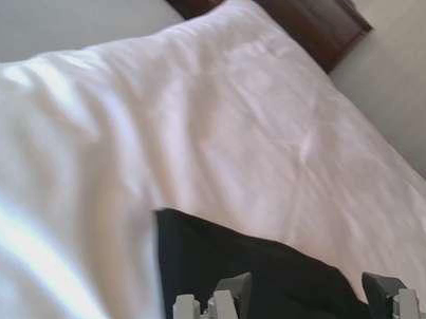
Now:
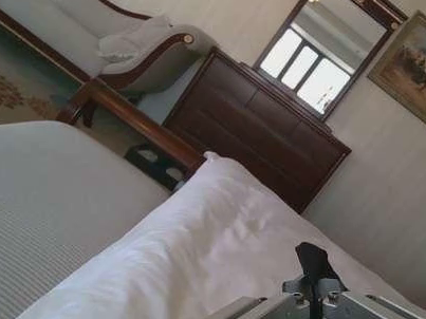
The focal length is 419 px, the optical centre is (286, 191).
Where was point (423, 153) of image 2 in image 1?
out of view
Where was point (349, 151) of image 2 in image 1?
[371, 29]
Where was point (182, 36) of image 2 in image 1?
out of view
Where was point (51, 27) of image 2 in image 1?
out of view
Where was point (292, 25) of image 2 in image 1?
out of view
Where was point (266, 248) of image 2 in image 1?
[282, 67]
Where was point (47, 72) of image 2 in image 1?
out of view
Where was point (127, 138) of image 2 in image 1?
out of view
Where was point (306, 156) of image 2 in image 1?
[326, 30]
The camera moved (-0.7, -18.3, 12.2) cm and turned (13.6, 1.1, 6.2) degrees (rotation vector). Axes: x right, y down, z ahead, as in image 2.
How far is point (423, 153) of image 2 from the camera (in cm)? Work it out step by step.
In image 1: out of view, so can't triangulate
Depth: about 338.0 cm
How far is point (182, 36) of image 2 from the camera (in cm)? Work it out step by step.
In image 1: out of view, so can't triangulate
Depth: about 250.4 cm
